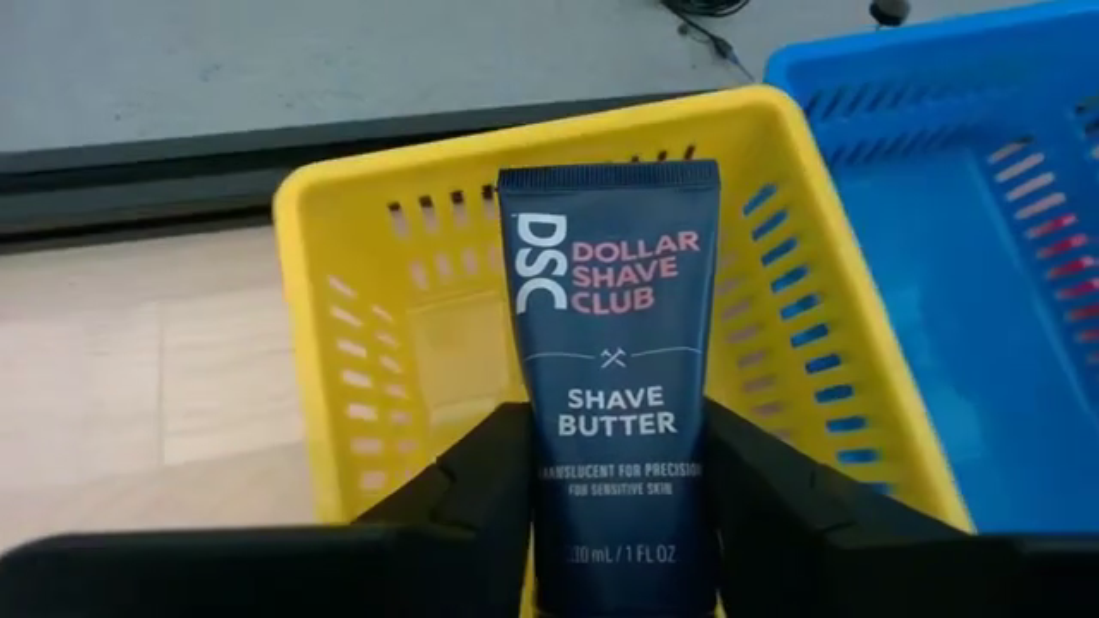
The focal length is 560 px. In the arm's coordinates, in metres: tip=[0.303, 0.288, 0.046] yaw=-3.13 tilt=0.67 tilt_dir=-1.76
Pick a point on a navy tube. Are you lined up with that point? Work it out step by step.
Navy tube: pixel (605, 359)
Where the gripper would land if it went straight down: (605, 413)
Offset right in the image ≈ -0.007 m
Offset up in the image ≈ 0.004 m
Image right, in the arm's axes = (cos(yaw), sin(yaw)) = (cos(-3.13), sin(-3.13)) = (-1.000, -0.012)
Image up, in the arm's axes = (-sin(yaw), cos(yaw)) = (0.012, -1.000)
Move = offset right * image right + offset up * image up = -0.007 * (-1.000, -0.012) + 0.004 * (0.012, -1.000) = (0.007, -0.004) m
Target = tip + move = (0.303, 0.288) + (0.007, -0.004) = (0.310, 0.284) m
Length of the move = sqrt(0.007^2 + (-0.004)^2) = 0.008 m
Lined up (within 0.02 m)? 0.008 < 0.02, so yes
